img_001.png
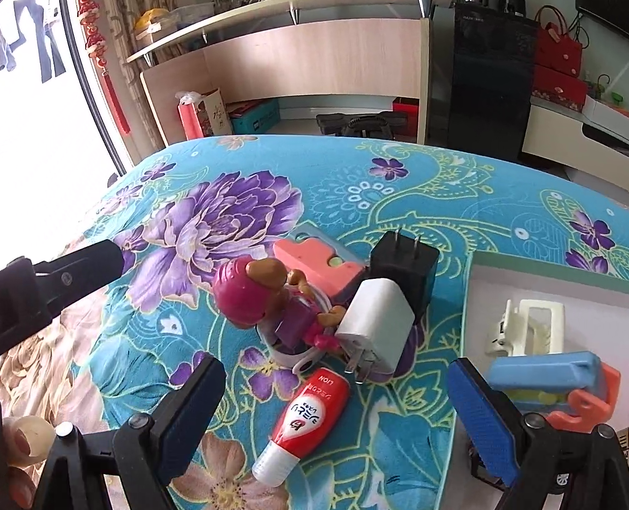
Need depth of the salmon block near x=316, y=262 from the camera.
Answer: 20.9 cm or so.
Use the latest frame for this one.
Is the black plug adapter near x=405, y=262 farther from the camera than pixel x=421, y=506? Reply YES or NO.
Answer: YES
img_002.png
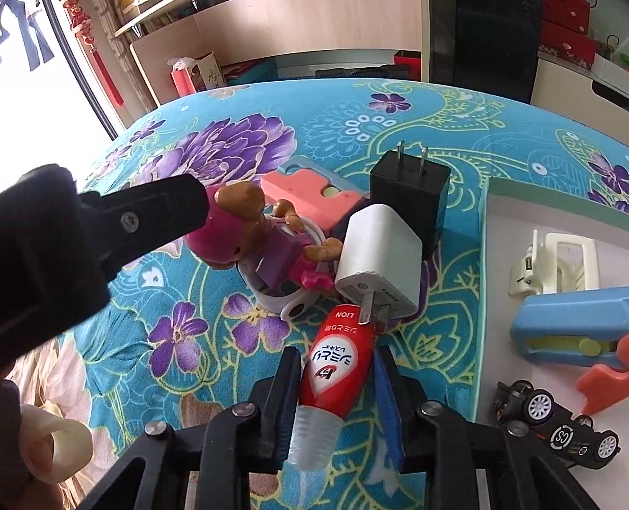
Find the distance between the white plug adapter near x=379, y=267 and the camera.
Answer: About 11.9 cm from the camera.
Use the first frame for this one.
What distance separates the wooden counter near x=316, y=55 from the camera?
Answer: 116.1 cm.
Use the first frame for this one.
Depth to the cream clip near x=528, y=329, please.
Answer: It's about 13.8 cm away.
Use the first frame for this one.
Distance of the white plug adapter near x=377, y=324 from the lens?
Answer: The depth is 14.8 cm.
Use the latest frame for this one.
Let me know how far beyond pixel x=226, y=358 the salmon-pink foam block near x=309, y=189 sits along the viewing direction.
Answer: I'd say 4.0 cm.
